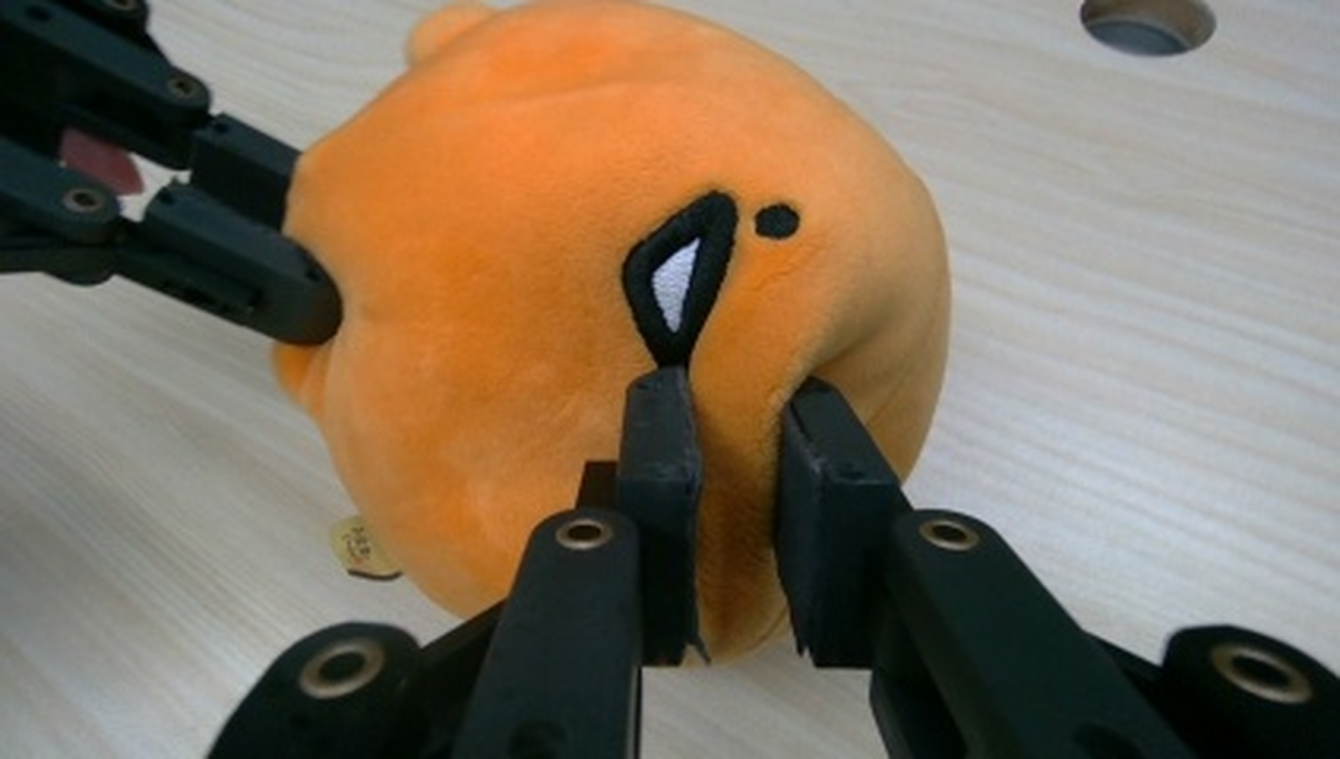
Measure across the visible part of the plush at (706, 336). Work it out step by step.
Real size ≈ 11.8 cm
Opposite edges: (331, 271), (941, 377)
Size in pixels = √((941 - 331)² + (377 - 271)²) = 619 px
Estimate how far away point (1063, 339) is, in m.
0.22
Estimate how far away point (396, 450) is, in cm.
10.7
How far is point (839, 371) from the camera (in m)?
0.10
